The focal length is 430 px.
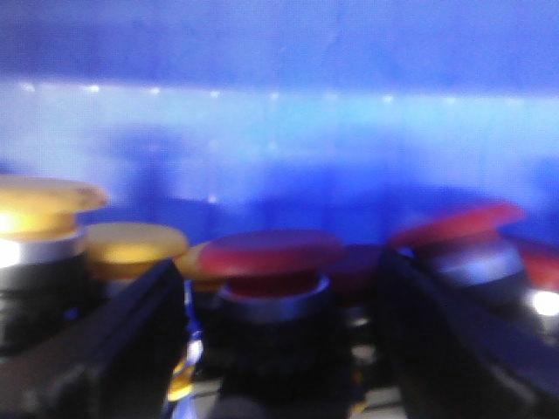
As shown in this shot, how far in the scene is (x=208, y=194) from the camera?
159 millimetres

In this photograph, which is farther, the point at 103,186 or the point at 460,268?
the point at 103,186

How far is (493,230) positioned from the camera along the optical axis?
11.3cm

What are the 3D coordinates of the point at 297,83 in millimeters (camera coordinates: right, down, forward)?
(6, -40, 160)

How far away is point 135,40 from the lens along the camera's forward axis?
0.525ft

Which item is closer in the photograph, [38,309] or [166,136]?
[38,309]

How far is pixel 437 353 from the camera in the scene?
84 mm

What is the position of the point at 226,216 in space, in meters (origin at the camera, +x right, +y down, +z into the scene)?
(-0.020, 0.010, 0.159)

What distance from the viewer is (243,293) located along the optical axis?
0.346ft

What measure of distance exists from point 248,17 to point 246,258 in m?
0.099

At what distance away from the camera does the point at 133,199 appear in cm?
15.9

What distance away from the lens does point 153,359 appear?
0.091 metres

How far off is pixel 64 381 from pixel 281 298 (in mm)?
51

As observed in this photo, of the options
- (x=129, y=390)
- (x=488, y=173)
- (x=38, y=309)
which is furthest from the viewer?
(x=488, y=173)

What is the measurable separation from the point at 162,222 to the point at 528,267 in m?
0.120

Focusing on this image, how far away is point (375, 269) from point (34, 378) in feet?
0.299

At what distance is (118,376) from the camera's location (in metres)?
0.074

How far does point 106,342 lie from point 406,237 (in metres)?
0.078

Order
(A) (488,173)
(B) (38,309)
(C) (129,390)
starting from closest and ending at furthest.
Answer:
1. (C) (129,390)
2. (B) (38,309)
3. (A) (488,173)

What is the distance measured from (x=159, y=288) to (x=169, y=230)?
0.045 meters

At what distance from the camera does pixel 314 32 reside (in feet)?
0.524

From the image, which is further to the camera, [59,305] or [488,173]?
[488,173]

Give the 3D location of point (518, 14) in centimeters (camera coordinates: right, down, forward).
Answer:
(8.8, -6.5, 15.9)
